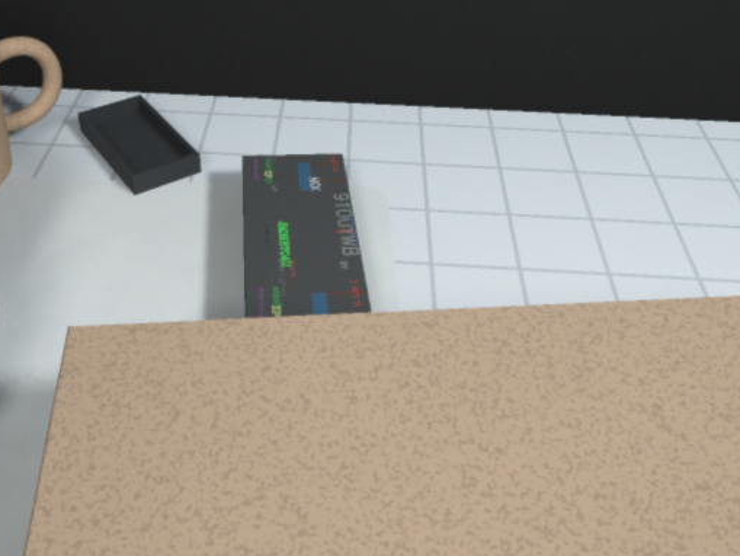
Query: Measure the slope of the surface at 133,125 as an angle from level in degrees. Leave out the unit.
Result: 0
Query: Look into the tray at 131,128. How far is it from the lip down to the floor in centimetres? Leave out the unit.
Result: 1.0
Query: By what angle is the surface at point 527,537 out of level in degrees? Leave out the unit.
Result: 0
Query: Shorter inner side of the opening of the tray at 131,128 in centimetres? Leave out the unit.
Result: 3.4
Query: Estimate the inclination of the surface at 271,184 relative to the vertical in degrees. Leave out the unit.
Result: 90
